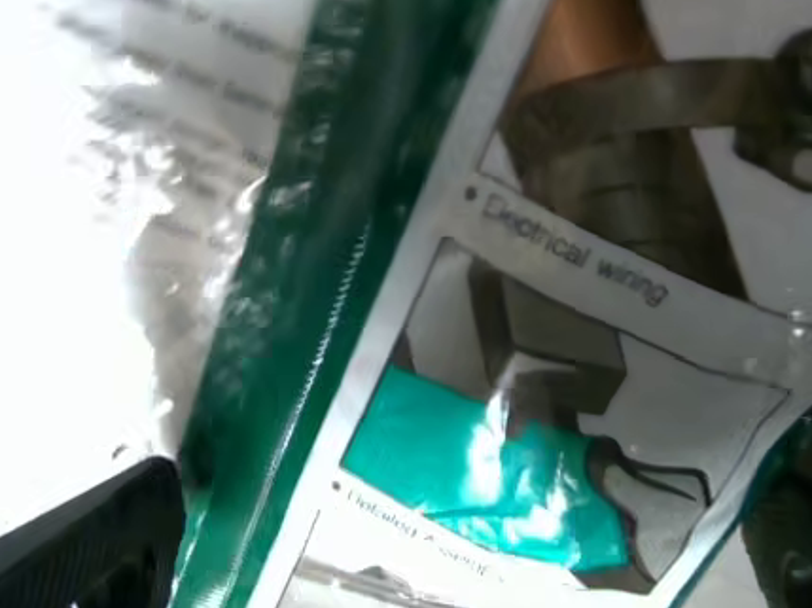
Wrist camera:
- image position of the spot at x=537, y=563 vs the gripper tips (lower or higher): lower
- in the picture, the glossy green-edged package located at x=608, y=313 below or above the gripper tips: above
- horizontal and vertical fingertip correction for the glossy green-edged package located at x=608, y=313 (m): right: 0.020, up: 0.033
